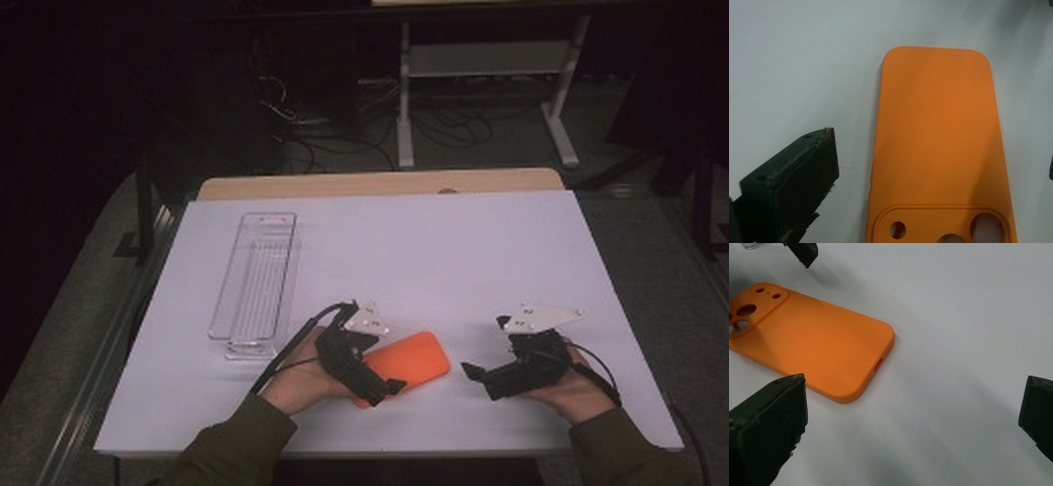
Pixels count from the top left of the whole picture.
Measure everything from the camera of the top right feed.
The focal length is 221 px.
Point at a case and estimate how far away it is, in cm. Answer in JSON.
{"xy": [939, 141], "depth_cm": 12.6}
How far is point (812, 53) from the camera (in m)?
0.163
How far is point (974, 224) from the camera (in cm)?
10.8
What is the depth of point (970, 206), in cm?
11.1
